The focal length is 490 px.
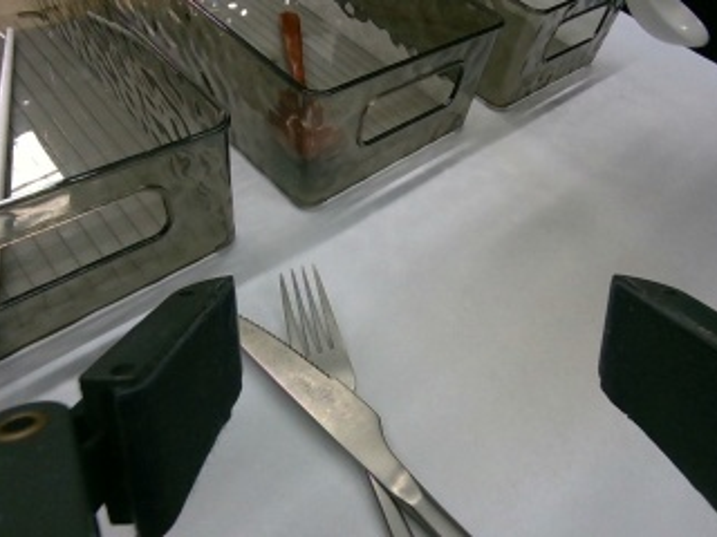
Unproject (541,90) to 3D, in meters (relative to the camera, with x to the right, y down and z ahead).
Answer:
(0.151, -0.147, 0.392)

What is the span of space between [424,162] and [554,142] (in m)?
0.110

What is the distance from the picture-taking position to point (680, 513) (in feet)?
0.665

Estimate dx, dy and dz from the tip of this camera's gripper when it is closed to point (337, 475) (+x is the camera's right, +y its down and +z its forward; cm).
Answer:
(-2.4, 7.6, 8.3)

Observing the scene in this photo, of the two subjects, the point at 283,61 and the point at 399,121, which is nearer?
the point at 399,121

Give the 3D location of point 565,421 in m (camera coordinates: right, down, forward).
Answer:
(0.097, 0.072, 0.222)

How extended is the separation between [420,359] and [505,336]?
4.8 centimetres

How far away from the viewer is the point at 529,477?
204 mm

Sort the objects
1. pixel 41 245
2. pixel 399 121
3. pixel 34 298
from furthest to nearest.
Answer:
pixel 399 121 → pixel 41 245 → pixel 34 298

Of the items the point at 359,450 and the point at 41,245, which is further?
the point at 41,245

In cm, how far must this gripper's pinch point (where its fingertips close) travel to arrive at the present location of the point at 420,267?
15.3

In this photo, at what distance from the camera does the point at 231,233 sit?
0.251m

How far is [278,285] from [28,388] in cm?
11.1

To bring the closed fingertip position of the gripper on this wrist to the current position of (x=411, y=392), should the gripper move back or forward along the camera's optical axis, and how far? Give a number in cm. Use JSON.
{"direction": "forward", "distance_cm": 10.8}

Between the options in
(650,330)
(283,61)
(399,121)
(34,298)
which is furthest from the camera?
(283,61)

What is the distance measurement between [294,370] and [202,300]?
0.135 m

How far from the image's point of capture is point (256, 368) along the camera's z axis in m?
0.219

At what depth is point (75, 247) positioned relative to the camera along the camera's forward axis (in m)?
0.241

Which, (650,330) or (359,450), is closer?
(650,330)

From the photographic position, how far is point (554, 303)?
10.33 inches

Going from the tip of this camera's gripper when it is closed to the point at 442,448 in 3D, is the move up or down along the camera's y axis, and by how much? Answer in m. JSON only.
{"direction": "down", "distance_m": 0.070}

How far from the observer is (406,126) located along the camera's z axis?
288mm

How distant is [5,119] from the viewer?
0.929ft

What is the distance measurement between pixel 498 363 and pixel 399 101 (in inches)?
8.10

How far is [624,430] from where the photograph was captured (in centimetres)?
22.2

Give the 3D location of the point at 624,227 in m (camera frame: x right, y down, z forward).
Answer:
(0.173, -0.027, 0.306)

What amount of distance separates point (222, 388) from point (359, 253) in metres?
0.179
